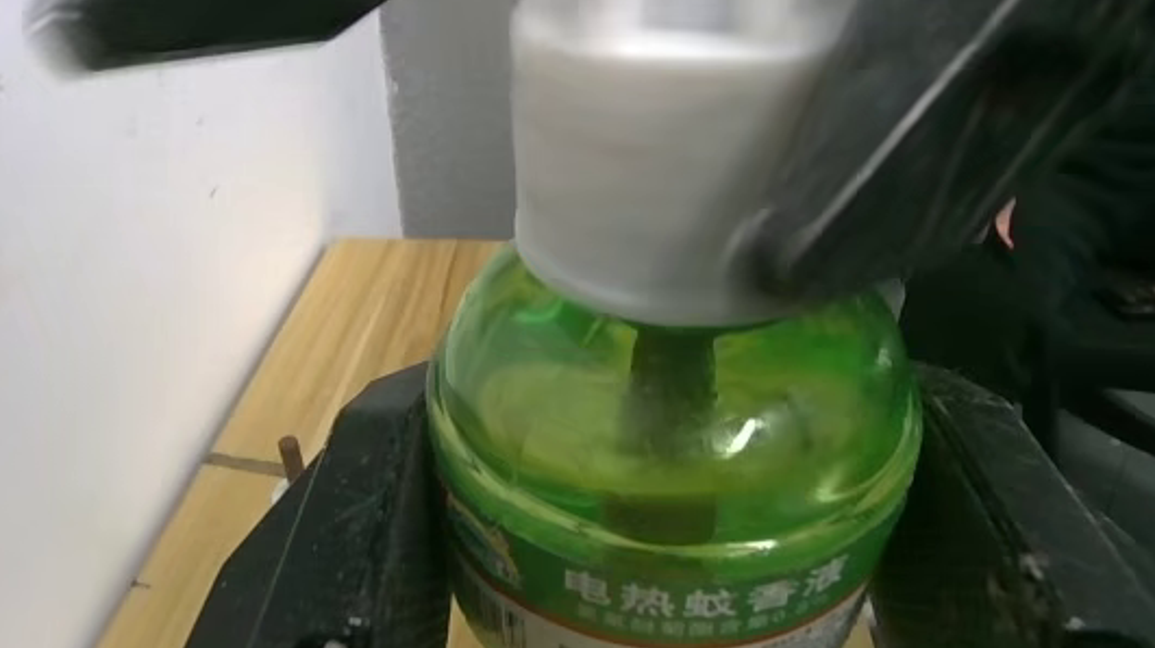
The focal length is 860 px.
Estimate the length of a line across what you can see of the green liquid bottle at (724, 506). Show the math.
True span ≈ 3.6 cm
Edge pixels: (439, 469), (892, 528)
Span in the image = √((892 − 439)² + (528 − 469)²) = 457 px
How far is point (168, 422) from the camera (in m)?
0.372
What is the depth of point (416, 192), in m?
0.787
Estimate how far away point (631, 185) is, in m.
0.057
